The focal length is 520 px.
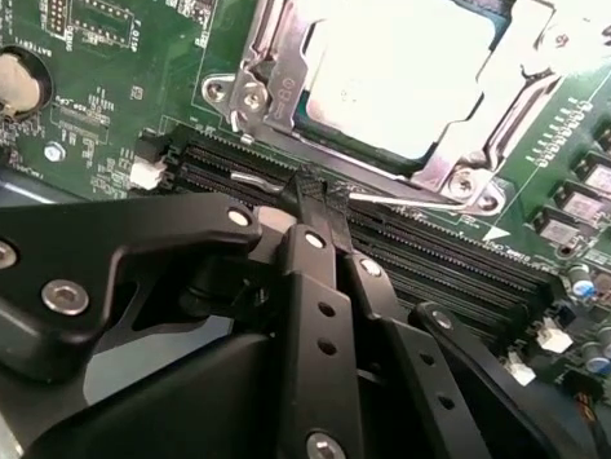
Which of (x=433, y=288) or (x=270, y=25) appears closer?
(x=270, y=25)

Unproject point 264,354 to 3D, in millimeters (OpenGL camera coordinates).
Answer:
(-7, -21, -85)

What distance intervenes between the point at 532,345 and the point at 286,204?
0.337 feet

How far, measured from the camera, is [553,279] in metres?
0.180

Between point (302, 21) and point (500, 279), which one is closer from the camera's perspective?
point (302, 21)

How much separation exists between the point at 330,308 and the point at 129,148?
0.116 metres

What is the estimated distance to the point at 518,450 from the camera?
0.095 m

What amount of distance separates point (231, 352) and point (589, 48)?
0.123m

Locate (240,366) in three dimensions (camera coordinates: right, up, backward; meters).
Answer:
(-0.010, -0.022, -0.080)

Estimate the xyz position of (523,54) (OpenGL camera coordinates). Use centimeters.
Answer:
(5.6, 4.5, -13.7)

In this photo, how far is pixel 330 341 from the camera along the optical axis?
8.5 centimetres

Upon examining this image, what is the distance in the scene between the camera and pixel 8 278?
67 millimetres

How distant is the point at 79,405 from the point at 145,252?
0.095 feet

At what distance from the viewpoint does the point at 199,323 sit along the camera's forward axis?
0.359 feet

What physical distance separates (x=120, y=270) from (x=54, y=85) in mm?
116

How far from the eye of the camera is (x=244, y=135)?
16.4cm

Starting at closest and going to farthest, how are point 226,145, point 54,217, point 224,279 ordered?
point 54,217 < point 224,279 < point 226,145

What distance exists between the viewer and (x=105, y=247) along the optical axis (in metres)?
0.082

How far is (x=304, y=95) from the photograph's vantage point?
15.2 centimetres

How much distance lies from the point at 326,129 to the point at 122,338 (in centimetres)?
9.1

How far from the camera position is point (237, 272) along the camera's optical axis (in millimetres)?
109

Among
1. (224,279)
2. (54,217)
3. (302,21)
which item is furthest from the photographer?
(302,21)

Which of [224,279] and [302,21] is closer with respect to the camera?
[224,279]
